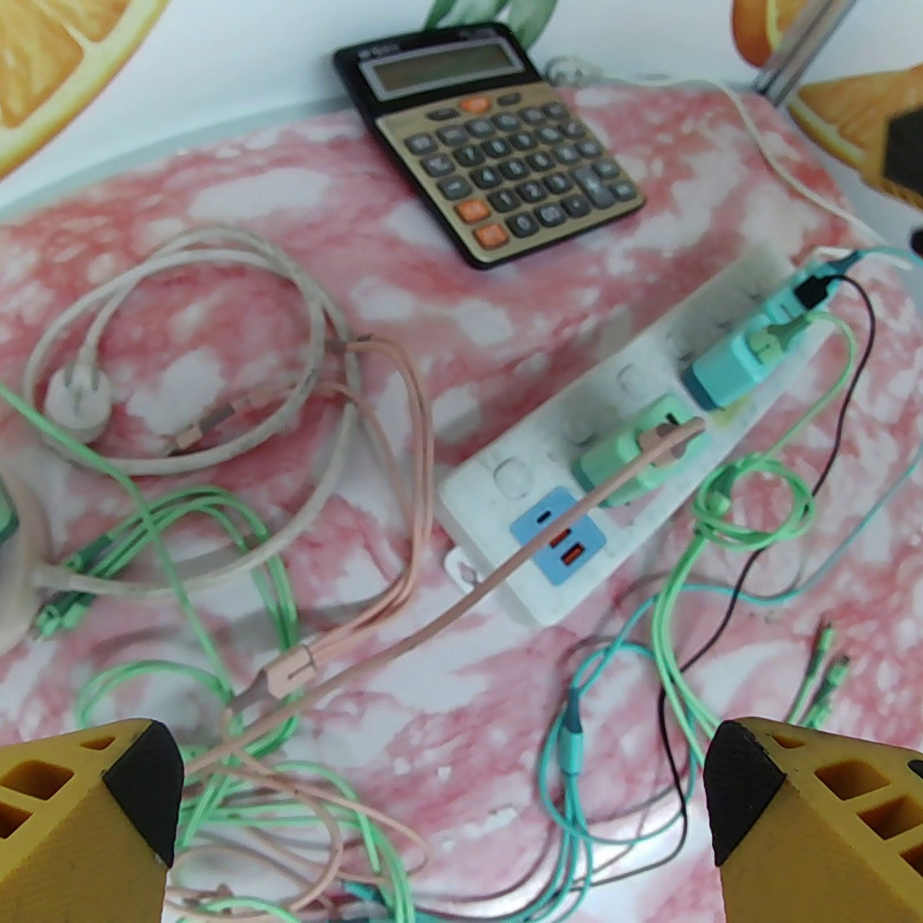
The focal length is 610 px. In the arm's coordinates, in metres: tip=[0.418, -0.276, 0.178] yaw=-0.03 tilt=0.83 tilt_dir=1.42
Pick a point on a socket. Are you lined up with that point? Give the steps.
Socket: pixel (502, 479)
Where the gripper would land if lowered straight down: (356, 701)
Error right in the image ≈ 0.061 m
Error up in the image ≈ 0.098 m
Image right, in the arm's axes = (cos(yaw), sin(yaw)) = (cos(-0.03), sin(-0.03)) = (1.000, -0.030)
Image up, in the arm's axes = (-sin(yaw), cos(yaw)) = (0.030, 1.000)
Move = error right × image right + error up × image up = 0.061 × (1.000, -0.030) + 0.098 × (0.030, 1.000) = (0.064, 0.096) m
New position = tip + move = (0.418, -0.276) + (0.064, 0.096) = (0.482, -0.180) m
Distance to move = √(0.064² + 0.096²) = 0.115 m
Lined up (within 0.02 m)? 0.115 ≥ 0.02, so no
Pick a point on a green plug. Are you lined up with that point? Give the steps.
Green plug: pixel (633, 445)
Where the gripper would land if lowered straight down: (356, 701)
Error right in the image ≈ 0.109 m
Error up in the image ≈ 0.102 m
Image right, in the arm's axes = (cos(yaw), sin(yaw)) = (cos(-0.03), sin(-0.03)) = (1.000, -0.030)
Image up, in the arm's axes = (-sin(yaw), cos(yaw)) = (0.030, 1.000)
Move = error right × image right + error up × image up = 0.109 × (1.000, -0.030) + 0.102 × (0.030, 1.000) = (0.112, 0.099) m
New position = tip + move = (0.418, -0.276) + (0.112, 0.099) = (0.530, -0.177) m
Distance to move = √(0.112² + 0.099²) = 0.149 m
Lined up (within 0.02 m)? 0.149 ≥ 0.02, so no
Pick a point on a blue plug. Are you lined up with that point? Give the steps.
Blue plug: pixel (726, 370)
Where the gripper would land if lowered straight down: (356, 701)
Error right in the image ≈ 0.166 m
Error up in the image ≈ 0.143 m
Image right, in the arm's axes = (cos(yaw), sin(yaw)) = (cos(-0.03), sin(-0.03)) = (1.000, -0.030)
Image up, in the arm's axes = (-sin(yaw), cos(yaw)) = (0.030, 1.000)
Move = error right × image right + error up × image up = 0.166 × (1.000, -0.030) + 0.143 × (0.030, 1.000) = (0.170, 0.138) m
New position = tip + move = (0.418, -0.276) + (0.170, 0.138) = (0.588, -0.138) m
Distance to move = √(0.170² + 0.138²) = 0.219 m
Lined up (within 0.02 m)? 0.219 ≥ 0.02, so no
